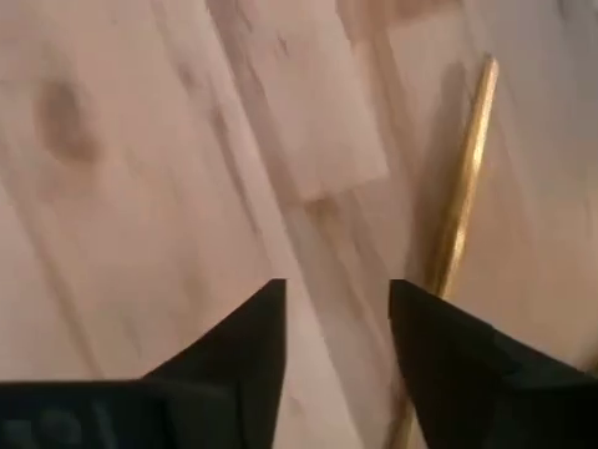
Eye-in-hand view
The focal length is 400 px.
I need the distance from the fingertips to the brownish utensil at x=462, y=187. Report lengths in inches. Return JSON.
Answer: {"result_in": 2.8}
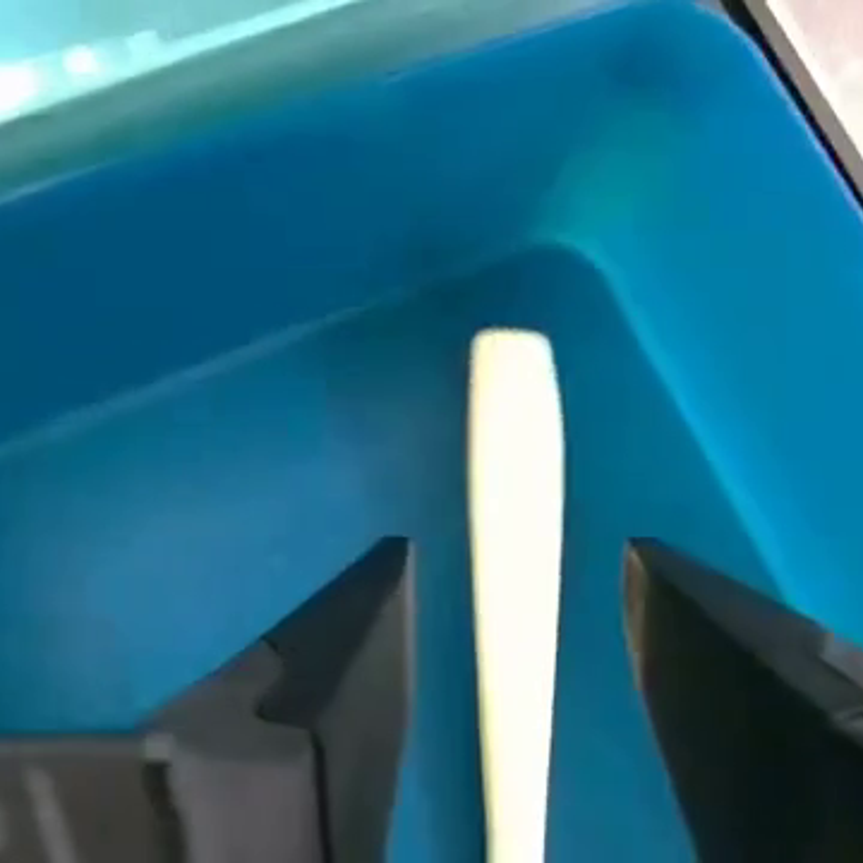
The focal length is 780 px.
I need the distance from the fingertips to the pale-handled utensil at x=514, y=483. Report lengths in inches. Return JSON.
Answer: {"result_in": 1.5}
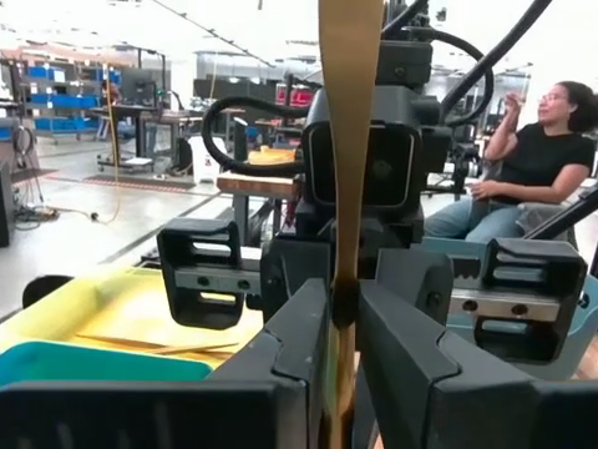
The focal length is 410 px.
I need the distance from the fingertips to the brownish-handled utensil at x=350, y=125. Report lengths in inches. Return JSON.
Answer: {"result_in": 1.8}
